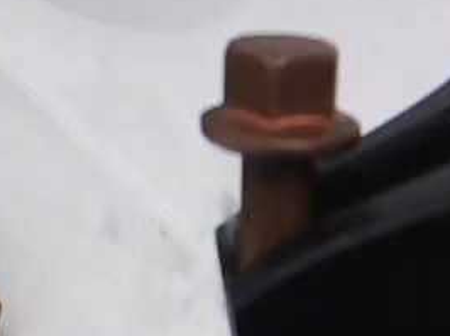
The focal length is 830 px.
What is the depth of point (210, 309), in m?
0.38
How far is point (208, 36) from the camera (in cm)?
49.8
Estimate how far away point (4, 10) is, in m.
0.46
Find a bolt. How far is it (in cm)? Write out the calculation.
Position in the image: (279, 93)
Edge pixels: (254, 36), (308, 224)
Apparent size = √((308 − 254)² + (224 − 36)²) = 196 px
True size ≈ 2.1 cm
Distance from the camera = focal length × true size / apparent size = 830 × 2.1 / 196 = 8.9 cm
